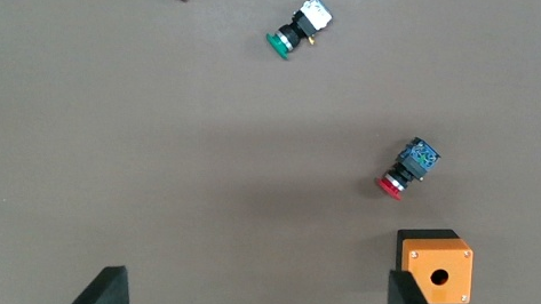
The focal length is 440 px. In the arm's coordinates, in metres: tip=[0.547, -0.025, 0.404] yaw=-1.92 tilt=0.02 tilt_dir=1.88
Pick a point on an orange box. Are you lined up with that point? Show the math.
Orange box: at (434, 254)
Spot straight below the gripper: (283, 125)
Offset right in the picture ≈ 0.179 m
Offset up in the picture ≈ -0.150 m
Picture right, in the arm's axes = (cos(yaw), sin(yaw)) = (cos(-1.92), sin(-1.92)) = (-0.342, -0.940)
Picture up, in the arm's axes = (-sin(yaw), cos(yaw)) = (0.940, -0.342)
Move = offset right × picture right + offset up × picture up = 0.179 × (-0.342, -0.940) + (-0.150) × (0.940, -0.342) = (-0.202, -0.117) m
Goal = tip + move = (0.547, -0.025) + (-0.202, -0.117) = (0.345, -0.142) m
Distance to move = √((-0.202)² + (-0.117)²) = 0.233 m
Lined up (within 0.02 m)? 0.233 ≥ 0.02, so no
